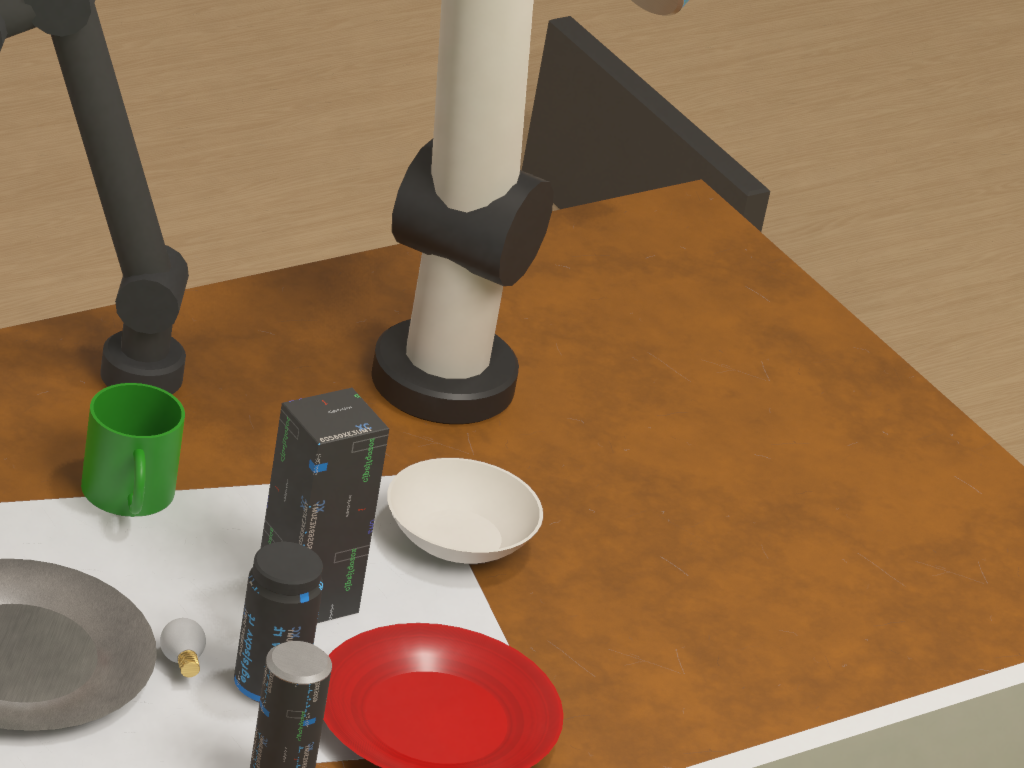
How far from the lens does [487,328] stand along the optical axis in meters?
3.600

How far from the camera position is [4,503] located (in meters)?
3.407

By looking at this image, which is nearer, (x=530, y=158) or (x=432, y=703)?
(x=432, y=703)

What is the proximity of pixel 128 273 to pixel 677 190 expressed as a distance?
0.747 metres

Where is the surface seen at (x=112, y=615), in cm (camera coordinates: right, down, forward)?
(-34.1, 19.8, 328.1)

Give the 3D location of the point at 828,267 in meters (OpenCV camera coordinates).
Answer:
(0.429, -0.158, 5.214)

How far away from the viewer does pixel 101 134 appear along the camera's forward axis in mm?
3429

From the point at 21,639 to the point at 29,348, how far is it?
443 millimetres

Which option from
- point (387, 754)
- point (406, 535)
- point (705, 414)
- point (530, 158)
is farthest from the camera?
point (530, 158)

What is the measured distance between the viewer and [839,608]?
136.64 inches

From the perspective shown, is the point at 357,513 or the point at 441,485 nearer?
the point at 357,513

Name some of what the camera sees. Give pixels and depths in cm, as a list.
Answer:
- bulb (183, 644): 323.3 cm
- jar (277, 608): 316.8 cm

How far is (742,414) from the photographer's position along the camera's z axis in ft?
12.157

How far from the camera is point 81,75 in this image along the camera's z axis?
133.72 inches

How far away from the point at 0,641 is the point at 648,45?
102.06 inches

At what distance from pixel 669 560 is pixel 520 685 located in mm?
265

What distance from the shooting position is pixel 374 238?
5097mm

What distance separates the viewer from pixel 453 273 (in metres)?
3.552
